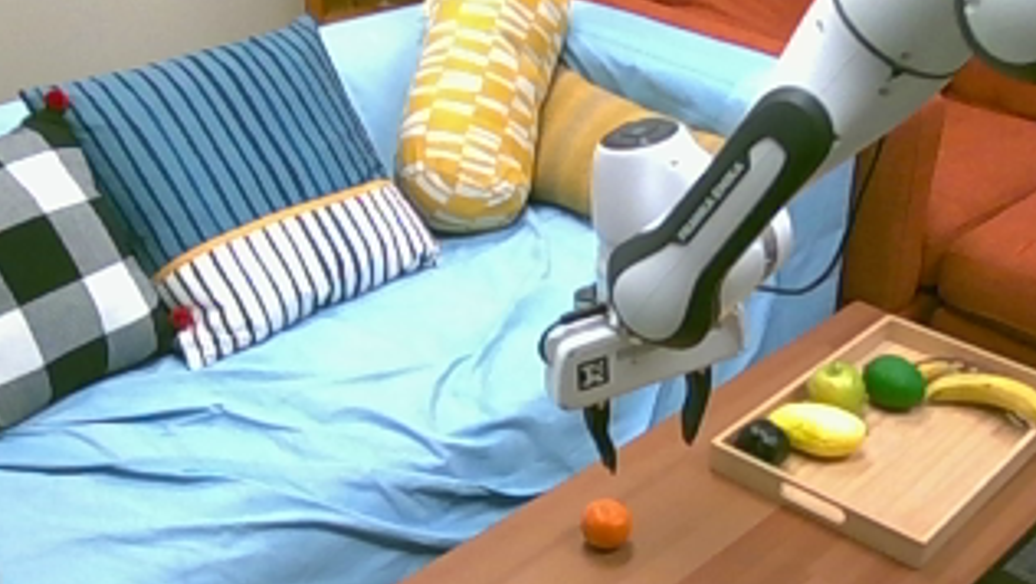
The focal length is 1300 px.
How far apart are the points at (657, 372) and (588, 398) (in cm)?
7.2
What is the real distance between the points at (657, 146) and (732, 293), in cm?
14.1
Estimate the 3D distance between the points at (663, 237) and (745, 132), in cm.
11.0
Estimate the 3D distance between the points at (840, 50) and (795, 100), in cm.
4.3
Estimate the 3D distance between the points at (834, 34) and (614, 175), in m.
0.258
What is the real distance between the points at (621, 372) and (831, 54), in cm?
40.7
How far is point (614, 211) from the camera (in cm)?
109.3
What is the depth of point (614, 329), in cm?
117.2
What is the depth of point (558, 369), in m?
1.169
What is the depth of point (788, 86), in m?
0.888
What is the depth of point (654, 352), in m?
1.207
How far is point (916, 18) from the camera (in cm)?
82.9
